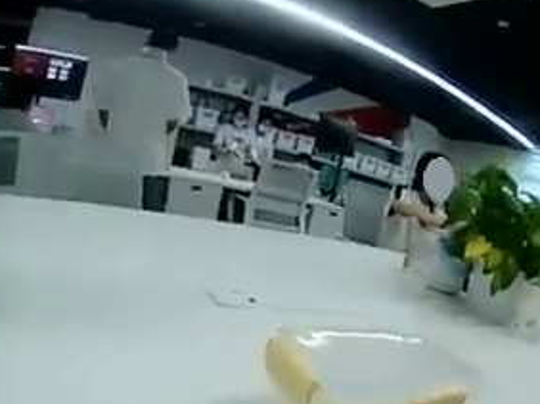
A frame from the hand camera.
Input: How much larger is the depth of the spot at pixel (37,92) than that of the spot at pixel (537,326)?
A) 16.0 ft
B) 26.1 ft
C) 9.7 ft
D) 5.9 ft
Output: D
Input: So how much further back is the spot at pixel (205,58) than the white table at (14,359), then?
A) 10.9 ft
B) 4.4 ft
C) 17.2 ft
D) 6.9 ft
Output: C
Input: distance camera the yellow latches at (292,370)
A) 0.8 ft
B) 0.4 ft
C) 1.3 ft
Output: A
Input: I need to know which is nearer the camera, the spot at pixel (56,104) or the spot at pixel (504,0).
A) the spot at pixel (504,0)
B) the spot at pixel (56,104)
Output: A
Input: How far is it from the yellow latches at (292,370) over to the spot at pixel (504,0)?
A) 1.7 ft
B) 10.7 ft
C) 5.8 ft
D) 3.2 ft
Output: B
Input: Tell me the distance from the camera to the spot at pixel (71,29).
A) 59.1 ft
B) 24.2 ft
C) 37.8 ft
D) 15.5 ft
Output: D
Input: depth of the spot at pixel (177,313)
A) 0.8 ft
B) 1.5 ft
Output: B
